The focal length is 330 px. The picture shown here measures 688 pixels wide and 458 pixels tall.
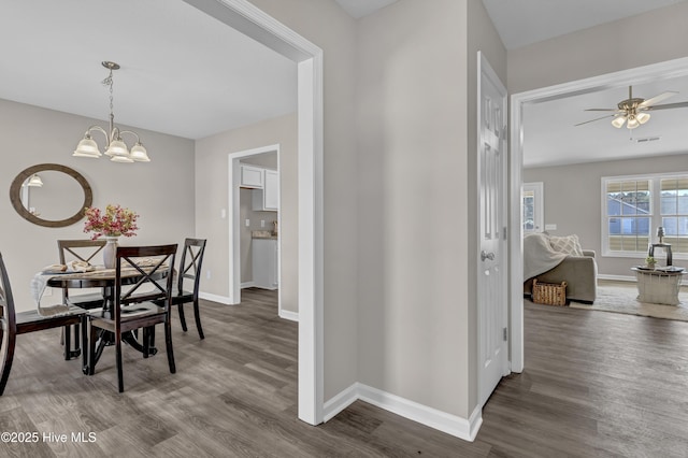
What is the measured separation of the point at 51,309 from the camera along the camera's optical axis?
8.54 ft

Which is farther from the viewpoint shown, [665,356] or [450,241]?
[665,356]

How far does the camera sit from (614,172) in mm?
7156

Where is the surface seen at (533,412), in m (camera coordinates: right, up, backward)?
(1.16, -1.12, -2.01)

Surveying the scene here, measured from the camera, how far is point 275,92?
352 cm

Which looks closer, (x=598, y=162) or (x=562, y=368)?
(x=562, y=368)

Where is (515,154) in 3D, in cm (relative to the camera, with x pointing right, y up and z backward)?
(135, 59, -257)

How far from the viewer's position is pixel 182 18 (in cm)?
224

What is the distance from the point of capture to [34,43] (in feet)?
8.31

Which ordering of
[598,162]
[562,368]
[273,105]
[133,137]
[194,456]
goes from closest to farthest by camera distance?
[194,456] < [562,368] < [273,105] < [133,137] < [598,162]

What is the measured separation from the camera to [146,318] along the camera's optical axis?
2500 millimetres

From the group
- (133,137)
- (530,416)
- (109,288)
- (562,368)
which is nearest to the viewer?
(530,416)

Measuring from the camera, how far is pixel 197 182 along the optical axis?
17.9 ft

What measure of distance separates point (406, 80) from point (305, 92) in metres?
0.62

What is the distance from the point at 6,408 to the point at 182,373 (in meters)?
0.99

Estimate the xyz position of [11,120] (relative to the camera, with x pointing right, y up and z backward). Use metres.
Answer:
(-3.80, 1.23, -3.73)

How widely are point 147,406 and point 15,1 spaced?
8.82 ft

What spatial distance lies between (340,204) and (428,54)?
1.02 metres

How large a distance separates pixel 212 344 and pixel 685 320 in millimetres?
5435

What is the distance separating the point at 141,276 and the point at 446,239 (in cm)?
239

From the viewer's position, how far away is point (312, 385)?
6.15 ft

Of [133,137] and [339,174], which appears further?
[133,137]

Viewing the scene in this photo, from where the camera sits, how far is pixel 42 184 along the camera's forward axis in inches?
156
